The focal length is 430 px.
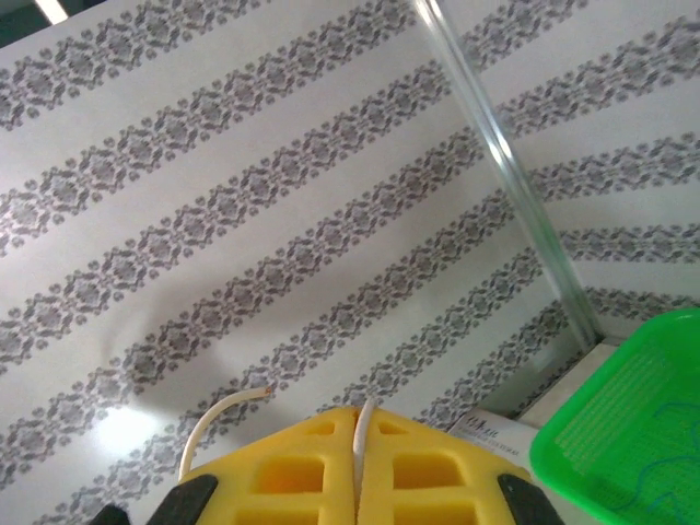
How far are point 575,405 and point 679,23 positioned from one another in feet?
1.64

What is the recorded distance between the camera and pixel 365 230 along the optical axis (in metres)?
0.75

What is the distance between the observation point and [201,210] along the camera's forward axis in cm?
66.2

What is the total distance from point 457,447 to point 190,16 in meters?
0.74

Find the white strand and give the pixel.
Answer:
(209, 413)

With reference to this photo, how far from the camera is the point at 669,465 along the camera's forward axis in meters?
0.57

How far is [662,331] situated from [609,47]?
0.43 m

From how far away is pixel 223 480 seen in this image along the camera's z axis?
0.204 ft

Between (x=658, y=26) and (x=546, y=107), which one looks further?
(x=546, y=107)

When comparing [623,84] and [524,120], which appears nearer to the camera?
[623,84]

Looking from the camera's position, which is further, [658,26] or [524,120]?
[524,120]

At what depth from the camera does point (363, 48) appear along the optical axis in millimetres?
727

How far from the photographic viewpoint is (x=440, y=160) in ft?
2.58

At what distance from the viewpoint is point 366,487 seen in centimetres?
6.2

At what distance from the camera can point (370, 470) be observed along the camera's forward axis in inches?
2.60

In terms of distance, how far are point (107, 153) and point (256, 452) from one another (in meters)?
0.67

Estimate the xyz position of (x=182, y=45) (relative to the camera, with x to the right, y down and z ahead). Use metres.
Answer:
(-0.250, -0.330, 0.634)

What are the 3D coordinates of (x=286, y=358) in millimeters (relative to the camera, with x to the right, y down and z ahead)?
(-107, 152, 720)
